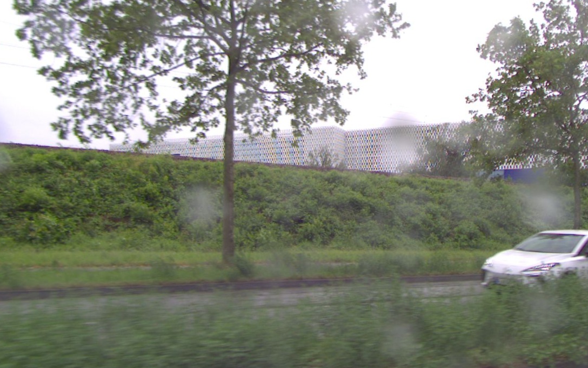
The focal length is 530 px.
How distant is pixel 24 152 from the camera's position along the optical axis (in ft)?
96.0

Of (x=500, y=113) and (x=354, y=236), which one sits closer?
(x=500, y=113)

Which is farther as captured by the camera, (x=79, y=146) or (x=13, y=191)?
(x=79, y=146)

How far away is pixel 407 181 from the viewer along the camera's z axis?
39545mm

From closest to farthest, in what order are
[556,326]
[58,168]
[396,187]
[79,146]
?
[556,326] → [58,168] → [79,146] → [396,187]

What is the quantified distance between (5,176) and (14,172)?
482 millimetres

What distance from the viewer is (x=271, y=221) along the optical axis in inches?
1173

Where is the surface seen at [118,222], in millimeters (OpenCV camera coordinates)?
(-8385, 1817, 26013)

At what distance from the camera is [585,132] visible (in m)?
20.7

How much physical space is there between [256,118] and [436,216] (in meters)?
19.9

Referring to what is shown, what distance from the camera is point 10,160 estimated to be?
28102mm

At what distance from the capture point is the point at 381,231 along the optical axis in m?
30.7

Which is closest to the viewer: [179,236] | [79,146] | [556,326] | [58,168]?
[556,326]

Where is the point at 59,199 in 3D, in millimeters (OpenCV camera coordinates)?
(-11163, 774, 26117)

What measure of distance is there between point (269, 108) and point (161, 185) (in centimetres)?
1411

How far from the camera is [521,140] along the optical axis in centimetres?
1927

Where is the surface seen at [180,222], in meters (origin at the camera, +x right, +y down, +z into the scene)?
(-5.23, 1.74, 24.87)

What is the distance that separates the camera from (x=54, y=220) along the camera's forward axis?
2488 cm

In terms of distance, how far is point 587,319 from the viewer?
595 cm

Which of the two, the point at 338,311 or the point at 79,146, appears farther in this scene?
the point at 79,146

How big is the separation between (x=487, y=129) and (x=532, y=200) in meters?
25.0

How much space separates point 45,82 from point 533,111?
16.1m

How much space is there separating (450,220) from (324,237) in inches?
429
